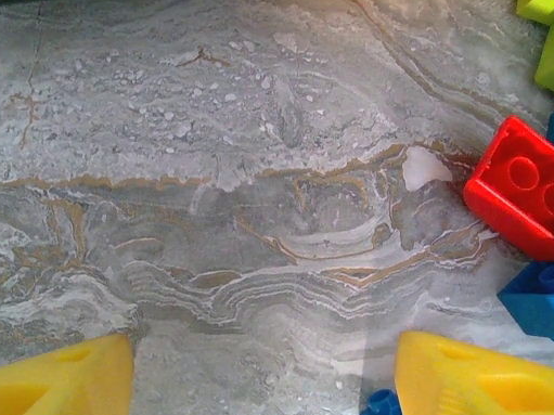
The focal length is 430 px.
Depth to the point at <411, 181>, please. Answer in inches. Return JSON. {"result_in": 6.8}
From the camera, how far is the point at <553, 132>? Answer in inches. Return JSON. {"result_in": 7.4}
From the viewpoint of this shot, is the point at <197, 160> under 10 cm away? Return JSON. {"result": false}
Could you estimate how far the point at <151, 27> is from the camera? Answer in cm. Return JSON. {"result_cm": 16.1}
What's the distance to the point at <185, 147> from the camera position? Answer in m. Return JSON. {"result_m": 0.155}
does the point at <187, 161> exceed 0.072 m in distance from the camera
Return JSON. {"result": true}
